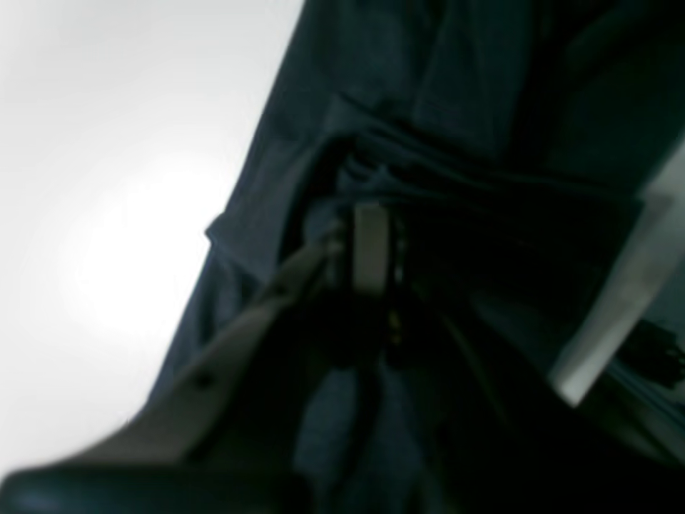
1. At what distance from the camera does the shirt at x=441, y=86 appear, in m? Reply in plain English.
Close to 0.140m.
2. checking depth order, point x=151, y=88 or point x=80, y=328 nearer the camera? Reply in plain English.
Point x=151, y=88 sits closer.
3. Please tell me the depth of point x=596, y=167 as seen from the camera. In m, please. Reply in plain English.
Estimated at 0.132m.
4. Quick check: how far is the shirt at x=441, y=86 from point x=392, y=150, in m? Reply in plain English.
0.029m or so.
5. Range to point x=392, y=150, in m? Reply in plain English.
About 0.144m from the camera.
6. please estimate depth for point x=8, y=405
In m, please. Reply in plain English.
Its depth is about 0.245m.
7. Out of point x=16, y=289 and point x=678, y=300, which is closer in? Reply in plain English.
That would be point x=16, y=289.
